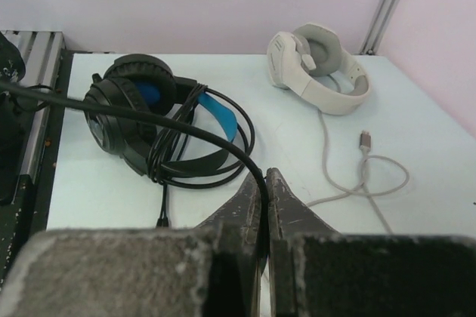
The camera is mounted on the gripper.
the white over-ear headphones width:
20 cm
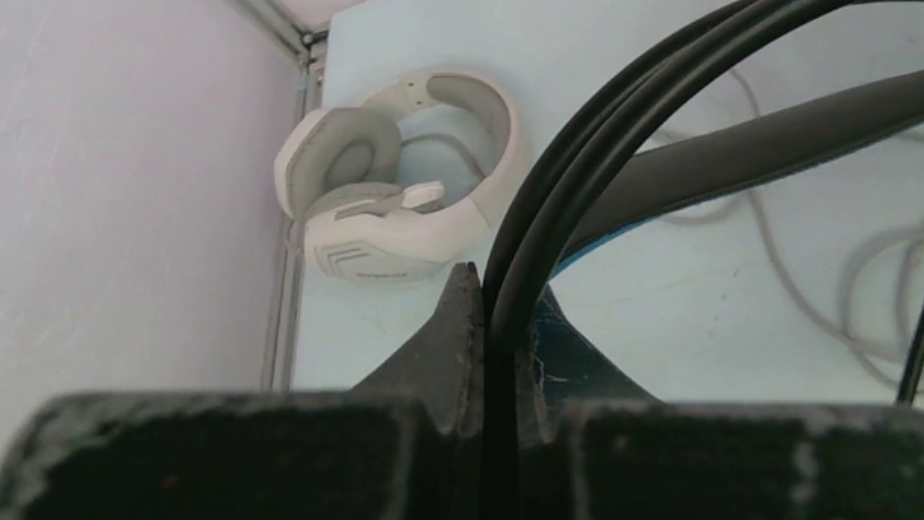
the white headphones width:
19 cm
